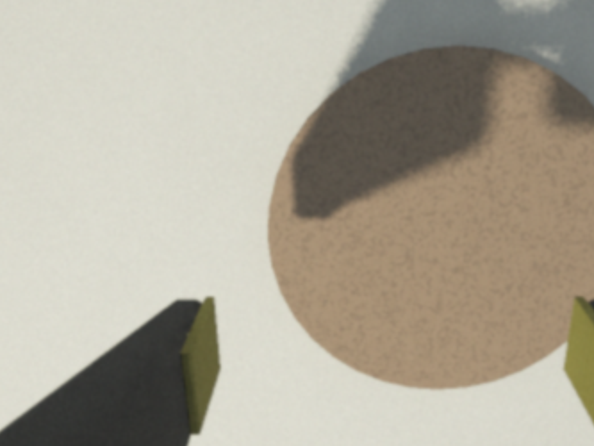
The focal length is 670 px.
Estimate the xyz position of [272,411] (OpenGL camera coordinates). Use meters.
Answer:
(-0.008, -0.060, -0.212)

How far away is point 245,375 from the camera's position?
0.683ft

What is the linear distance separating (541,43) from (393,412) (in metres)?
0.117

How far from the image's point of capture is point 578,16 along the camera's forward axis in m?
0.167

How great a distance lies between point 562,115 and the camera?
0.172 meters

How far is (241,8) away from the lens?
17.2cm

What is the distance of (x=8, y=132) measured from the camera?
0.613 feet

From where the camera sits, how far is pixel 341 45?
0.174m

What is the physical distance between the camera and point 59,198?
0.192m

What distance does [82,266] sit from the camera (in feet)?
0.652

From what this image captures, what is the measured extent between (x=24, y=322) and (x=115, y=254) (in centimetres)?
3.8

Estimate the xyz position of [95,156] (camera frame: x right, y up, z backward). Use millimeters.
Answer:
(-54, 18, -187)

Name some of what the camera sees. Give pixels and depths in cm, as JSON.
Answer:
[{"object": "coaster", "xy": [448, 216], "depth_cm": 18.2}]
